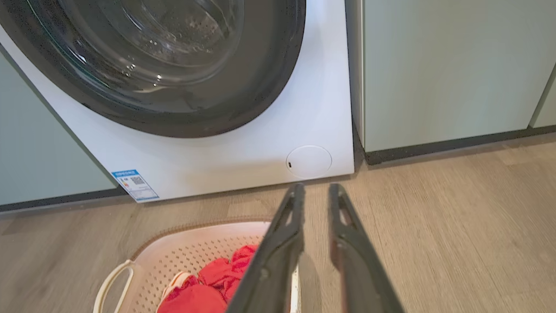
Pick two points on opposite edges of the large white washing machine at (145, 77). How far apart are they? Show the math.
Physical span ≈ 60.9 cm
Edge pixels: (28, 77), (348, 77)
Span in pixels = 348 − 28 = 320 px
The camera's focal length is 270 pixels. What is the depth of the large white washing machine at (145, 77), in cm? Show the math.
Distance from the camera = focal length × physical span / span in pixels = 270 × 60.9 / 320 = 51.4 cm
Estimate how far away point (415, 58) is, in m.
0.53
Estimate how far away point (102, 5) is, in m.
0.43
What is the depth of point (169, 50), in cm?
48.5
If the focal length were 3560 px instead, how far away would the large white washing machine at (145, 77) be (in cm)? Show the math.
Distance from the camera = focal length × physical span / span in pixels = 3560 × 60.9 / 320 = 677.5 cm
